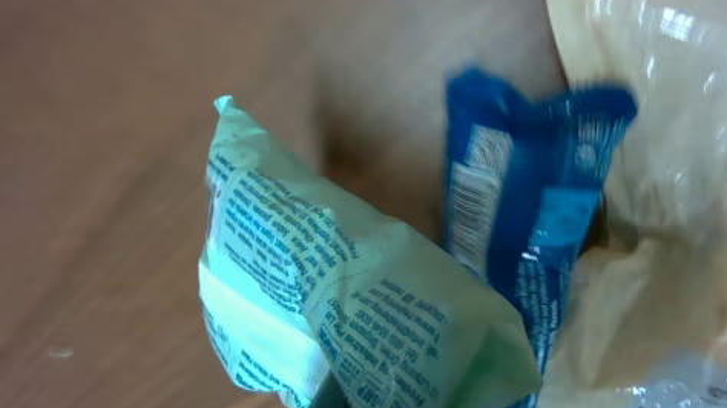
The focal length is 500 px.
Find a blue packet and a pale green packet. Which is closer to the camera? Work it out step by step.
Blue packet: pixel (531, 151), depth ≈ 16.1 cm
Pale green packet: pixel (350, 282), depth ≈ 8.6 cm
Compare the depths: 8.6 < 16.1
Answer: pale green packet
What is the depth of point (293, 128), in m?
0.221
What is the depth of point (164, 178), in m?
0.242
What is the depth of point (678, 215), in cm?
17.0
